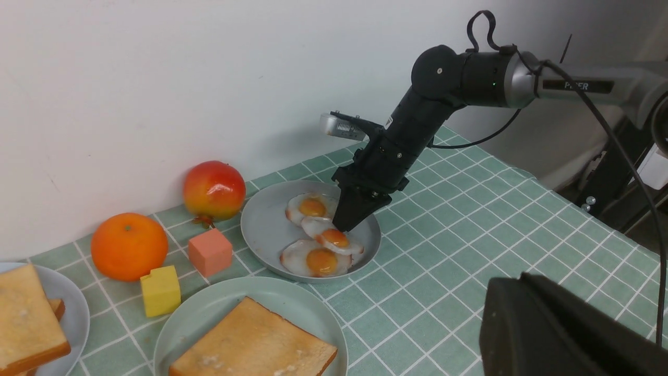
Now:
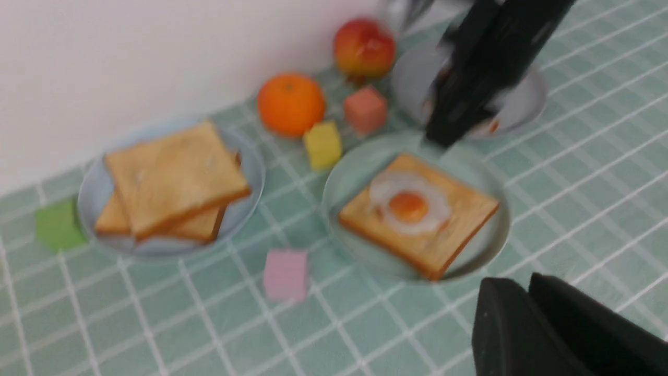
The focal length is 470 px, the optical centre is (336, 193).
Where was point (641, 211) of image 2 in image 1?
[462, 348]
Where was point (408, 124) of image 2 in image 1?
[253, 266]
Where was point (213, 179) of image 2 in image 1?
[24, 335]
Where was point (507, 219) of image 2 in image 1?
[343, 364]
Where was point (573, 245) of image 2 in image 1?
out of view
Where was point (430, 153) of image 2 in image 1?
[273, 296]
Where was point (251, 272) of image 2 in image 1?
out of view
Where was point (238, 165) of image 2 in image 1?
[58, 317]
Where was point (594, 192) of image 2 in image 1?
[423, 331]
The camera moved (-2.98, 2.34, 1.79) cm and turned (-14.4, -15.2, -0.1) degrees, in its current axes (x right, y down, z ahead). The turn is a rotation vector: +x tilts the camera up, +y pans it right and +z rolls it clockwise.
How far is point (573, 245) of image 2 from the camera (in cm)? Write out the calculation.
Match in image 1: out of view, so can't triangulate
Depth ≈ 45.0 cm
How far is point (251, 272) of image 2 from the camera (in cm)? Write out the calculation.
Match in image 1: out of view, so can't triangulate
Depth ≈ 44.0 cm
